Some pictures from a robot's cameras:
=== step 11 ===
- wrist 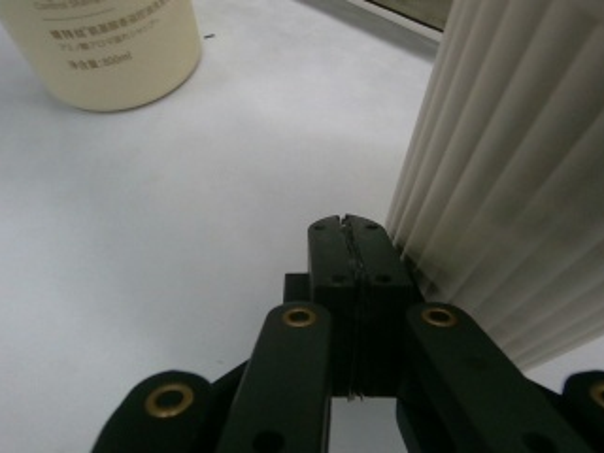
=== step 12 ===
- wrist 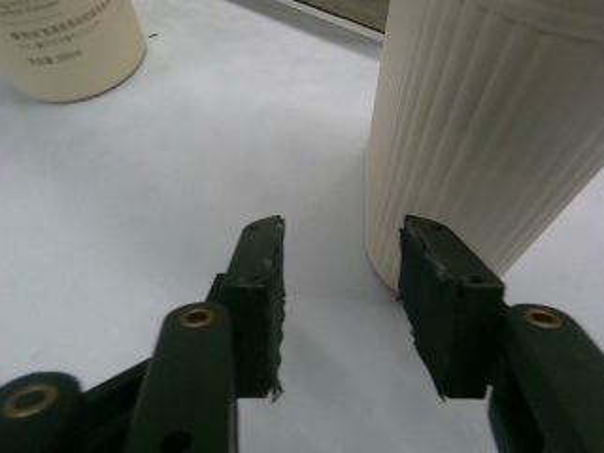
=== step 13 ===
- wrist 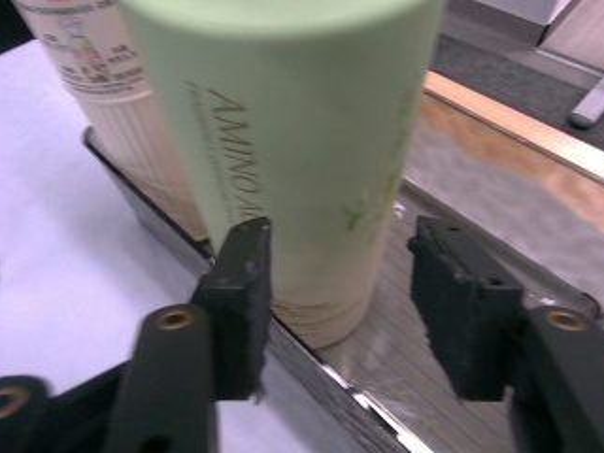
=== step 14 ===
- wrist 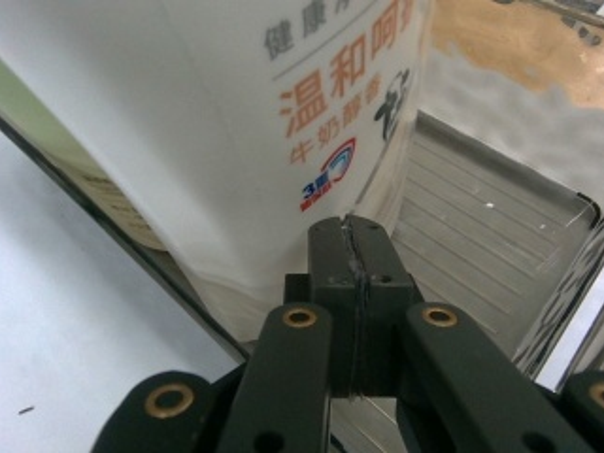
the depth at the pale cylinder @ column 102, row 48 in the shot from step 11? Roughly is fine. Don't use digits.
Six inches

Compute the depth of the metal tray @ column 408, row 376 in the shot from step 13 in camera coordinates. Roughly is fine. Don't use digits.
Eight inches

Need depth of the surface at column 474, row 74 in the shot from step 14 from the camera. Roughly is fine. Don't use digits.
Seven inches

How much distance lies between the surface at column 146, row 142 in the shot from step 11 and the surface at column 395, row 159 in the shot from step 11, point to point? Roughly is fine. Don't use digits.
Four inches

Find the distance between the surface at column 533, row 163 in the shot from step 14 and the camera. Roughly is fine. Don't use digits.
Seven inches

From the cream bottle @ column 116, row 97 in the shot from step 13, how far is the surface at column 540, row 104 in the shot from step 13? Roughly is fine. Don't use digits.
Fifty-six inches

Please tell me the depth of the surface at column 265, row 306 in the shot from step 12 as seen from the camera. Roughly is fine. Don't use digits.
Three inches

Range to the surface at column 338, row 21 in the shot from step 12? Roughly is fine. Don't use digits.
Ten inches

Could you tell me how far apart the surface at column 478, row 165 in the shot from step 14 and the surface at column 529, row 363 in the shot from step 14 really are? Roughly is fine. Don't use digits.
Four inches

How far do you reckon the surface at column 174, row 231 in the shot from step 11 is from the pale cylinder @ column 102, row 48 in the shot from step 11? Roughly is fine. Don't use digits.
Three inches

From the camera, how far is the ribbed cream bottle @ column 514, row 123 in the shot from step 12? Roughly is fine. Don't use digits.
Three inches

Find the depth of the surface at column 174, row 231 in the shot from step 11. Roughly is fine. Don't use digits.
Six inches

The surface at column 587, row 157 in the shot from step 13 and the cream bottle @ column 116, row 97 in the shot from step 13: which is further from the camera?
The surface at column 587, row 157 in the shot from step 13

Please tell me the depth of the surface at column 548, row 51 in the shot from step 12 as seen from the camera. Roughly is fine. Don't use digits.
Three inches

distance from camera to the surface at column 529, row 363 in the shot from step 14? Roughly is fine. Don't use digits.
Six inches

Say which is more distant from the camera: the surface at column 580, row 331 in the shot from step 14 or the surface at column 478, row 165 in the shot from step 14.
The surface at column 478, row 165 in the shot from step 14

